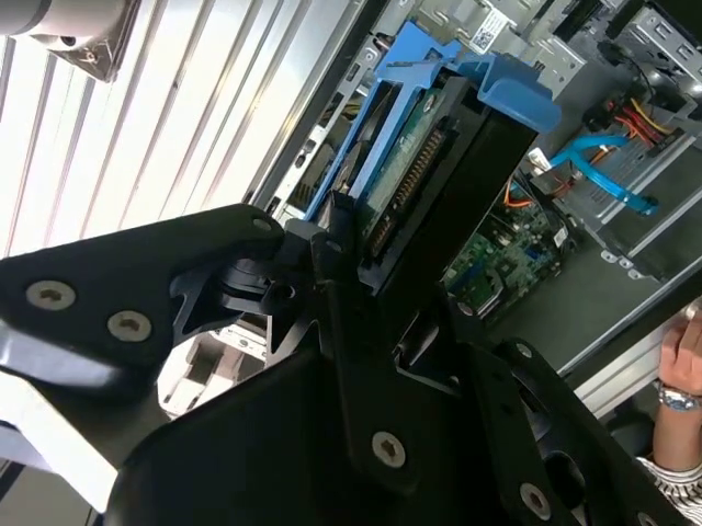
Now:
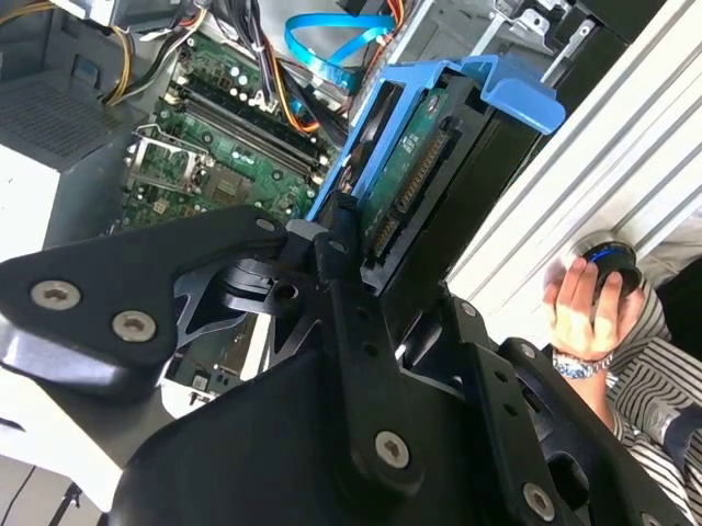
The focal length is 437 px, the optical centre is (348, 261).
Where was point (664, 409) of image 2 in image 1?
out of view
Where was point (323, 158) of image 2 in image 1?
[514, 225]
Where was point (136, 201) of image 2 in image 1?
hidden
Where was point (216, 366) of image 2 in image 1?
hidden
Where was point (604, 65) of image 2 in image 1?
out of view
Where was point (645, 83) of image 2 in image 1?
out of view
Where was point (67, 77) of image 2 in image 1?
hidden
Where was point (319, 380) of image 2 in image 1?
on the gripper
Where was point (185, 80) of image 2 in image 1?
hidden
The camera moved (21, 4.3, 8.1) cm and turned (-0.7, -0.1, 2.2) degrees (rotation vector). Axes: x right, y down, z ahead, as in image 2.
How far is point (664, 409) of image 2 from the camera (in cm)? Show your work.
Match in image 1: out of view, so can't triangulate
Depth: about 64.3 cm
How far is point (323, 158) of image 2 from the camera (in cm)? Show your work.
Match in image 1: (514, 225)
Lens distortion: small
Without the rotation = (514, 225) rotated by (0.7, 0.1, -2.2) degrees = (513, 213)
Parallax in x = 513 - 323 = 190 px
Pixels from centre = 513 - 348 = 165 px
Depth = (focal length * move right - pixels from centre * move ahead) / parallax = (437 * 21 - 165 * 8.1) / 190 = (9177 - 1336.5) / 190 = 7840.5 / 190 = 41.3 cm
